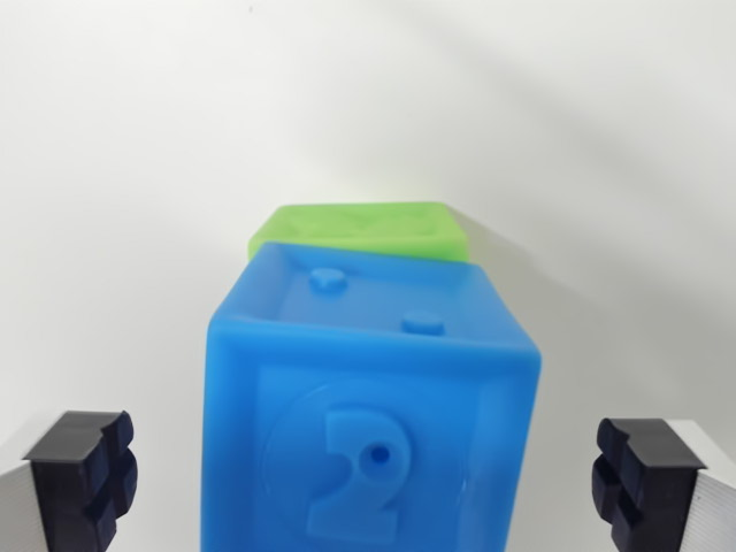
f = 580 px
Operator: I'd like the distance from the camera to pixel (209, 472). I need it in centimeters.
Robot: Approx. 9.6 cm
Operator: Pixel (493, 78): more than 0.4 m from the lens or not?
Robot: No
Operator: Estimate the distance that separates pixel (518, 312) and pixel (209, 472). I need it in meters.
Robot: Approx. 0.130 m
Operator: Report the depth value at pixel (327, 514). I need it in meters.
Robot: Approx. 0.099 m
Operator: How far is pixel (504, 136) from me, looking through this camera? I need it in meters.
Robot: Approx. 0.183 m
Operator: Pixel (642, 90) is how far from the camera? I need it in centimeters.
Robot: Approx. 18.0 cm
